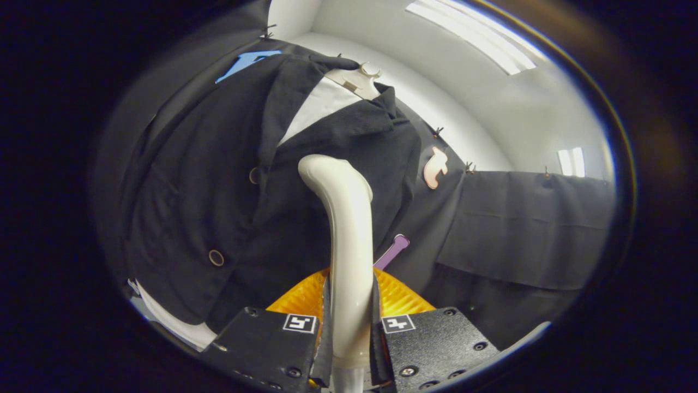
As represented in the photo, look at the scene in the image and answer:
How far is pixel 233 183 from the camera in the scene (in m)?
0.163

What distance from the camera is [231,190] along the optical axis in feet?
0.528

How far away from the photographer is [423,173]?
34.90 inches

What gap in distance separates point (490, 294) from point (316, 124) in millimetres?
1044

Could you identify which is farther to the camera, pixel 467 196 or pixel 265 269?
pixel 467 196

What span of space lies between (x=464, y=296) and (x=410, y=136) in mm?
951

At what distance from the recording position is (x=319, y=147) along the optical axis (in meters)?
0.201

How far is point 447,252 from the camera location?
91.2 centimetres

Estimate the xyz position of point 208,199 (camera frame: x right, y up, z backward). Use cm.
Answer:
(-15.7, 0.5, -14.6)

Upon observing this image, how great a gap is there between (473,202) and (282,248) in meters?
1.135

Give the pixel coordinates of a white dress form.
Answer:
(327,101)

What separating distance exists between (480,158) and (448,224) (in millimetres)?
859

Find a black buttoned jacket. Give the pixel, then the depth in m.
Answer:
(218, 180), 0.153 m

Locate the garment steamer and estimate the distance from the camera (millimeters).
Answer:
(345, 229), 118 millimeters

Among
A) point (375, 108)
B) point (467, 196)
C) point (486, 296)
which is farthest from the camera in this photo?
point (467, 196)

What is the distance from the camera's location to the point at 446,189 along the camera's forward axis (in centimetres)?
101.1

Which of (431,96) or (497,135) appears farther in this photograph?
(497,135)

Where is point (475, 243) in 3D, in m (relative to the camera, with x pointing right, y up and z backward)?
(0.672, -0.253, -0.798)

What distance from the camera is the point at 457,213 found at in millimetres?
1011

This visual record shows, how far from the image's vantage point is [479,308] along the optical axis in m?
0.576
